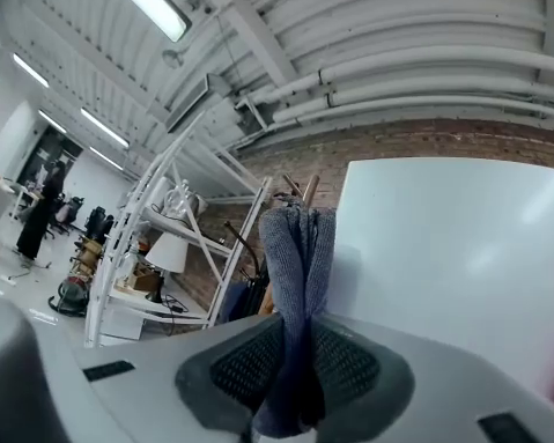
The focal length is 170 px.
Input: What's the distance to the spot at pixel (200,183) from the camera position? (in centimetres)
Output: about 136.1 cm
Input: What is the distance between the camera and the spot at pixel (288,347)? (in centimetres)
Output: about 9.3 cm
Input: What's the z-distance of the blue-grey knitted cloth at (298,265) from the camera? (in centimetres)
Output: about 10.5 cm
